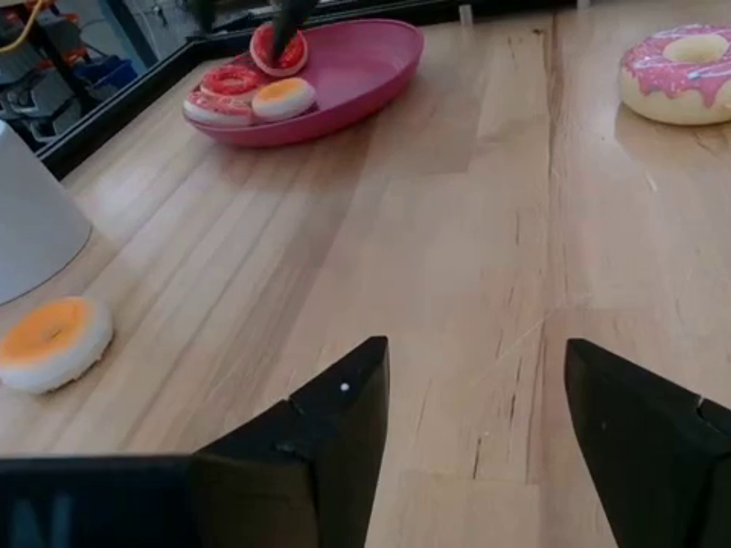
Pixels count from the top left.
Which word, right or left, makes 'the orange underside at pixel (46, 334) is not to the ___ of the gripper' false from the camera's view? Left.
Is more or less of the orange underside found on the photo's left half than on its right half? More.
